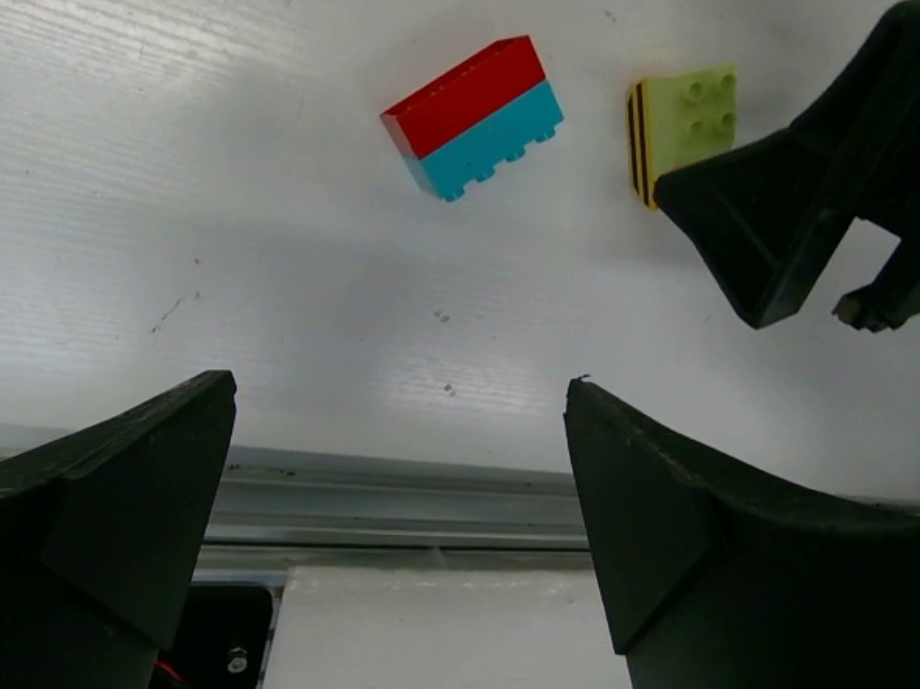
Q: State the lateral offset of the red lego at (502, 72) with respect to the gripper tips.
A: Right: 3.8 cm.
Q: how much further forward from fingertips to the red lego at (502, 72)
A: About 15.1 cm.
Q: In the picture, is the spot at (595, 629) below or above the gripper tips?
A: Below.
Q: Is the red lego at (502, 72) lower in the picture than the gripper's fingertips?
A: No.
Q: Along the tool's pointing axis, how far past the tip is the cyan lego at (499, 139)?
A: About 13.7 cm.
